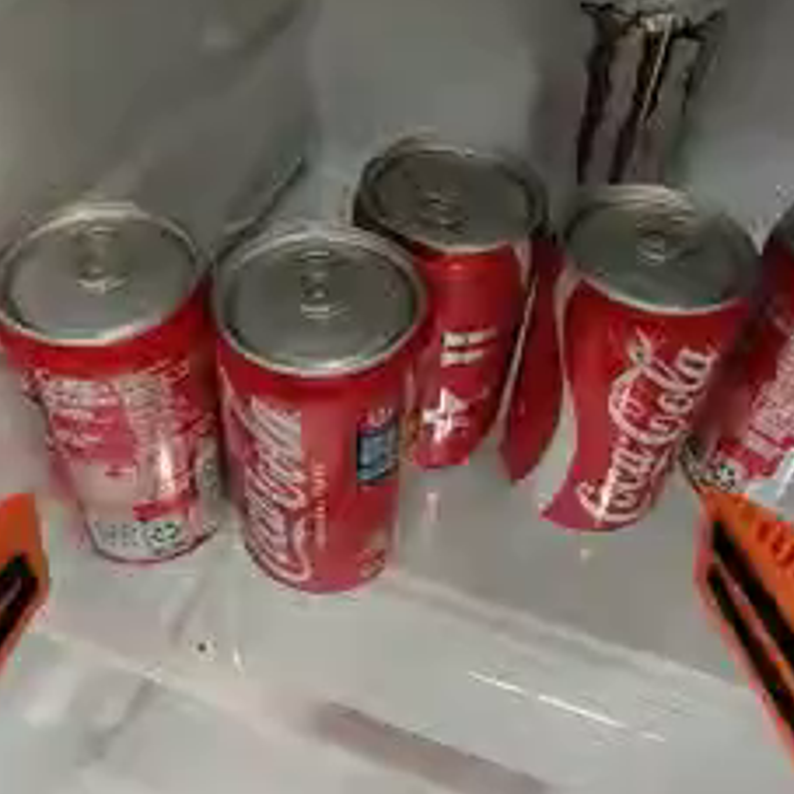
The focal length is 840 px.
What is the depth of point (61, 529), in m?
0.26
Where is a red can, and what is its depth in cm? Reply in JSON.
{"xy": [652, 278], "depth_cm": 21.8}
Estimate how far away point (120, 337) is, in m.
0.20
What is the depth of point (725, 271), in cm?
22.2
